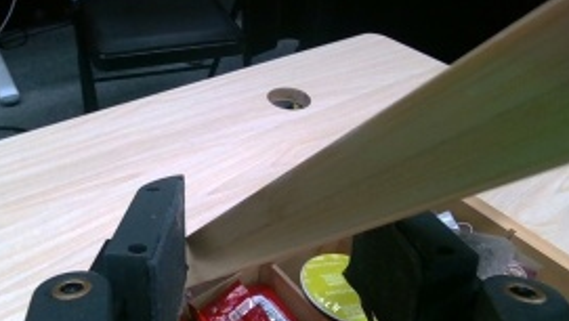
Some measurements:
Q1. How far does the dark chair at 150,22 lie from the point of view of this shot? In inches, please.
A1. About 46.7 in.

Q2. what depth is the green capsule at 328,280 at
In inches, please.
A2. About 9.3 in.

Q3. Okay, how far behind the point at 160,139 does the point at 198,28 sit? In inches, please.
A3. About 29.4 in.

